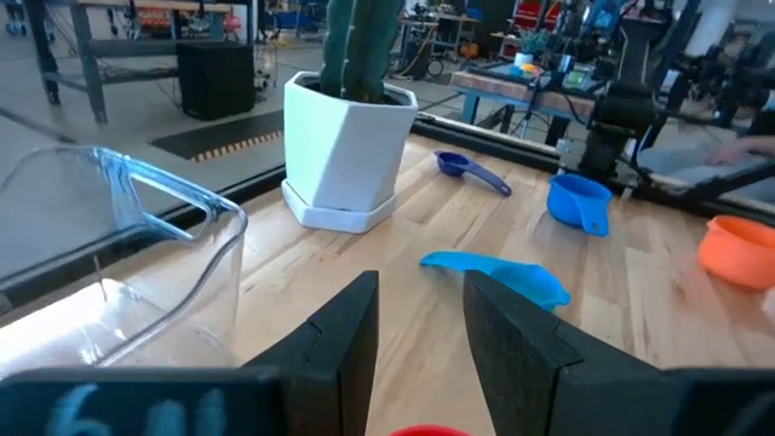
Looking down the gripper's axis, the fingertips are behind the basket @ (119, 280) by 17.6 cm.
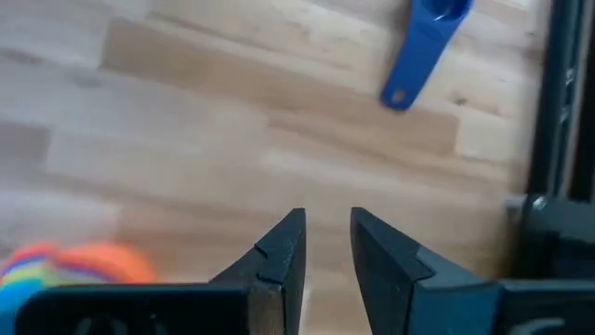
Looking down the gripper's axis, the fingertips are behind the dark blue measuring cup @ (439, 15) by 18.9 cm.
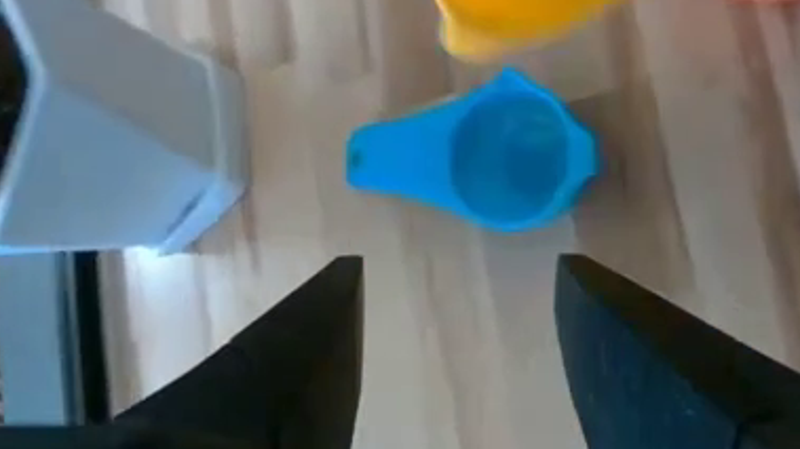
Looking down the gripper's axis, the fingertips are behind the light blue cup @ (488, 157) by 19.2 cm.
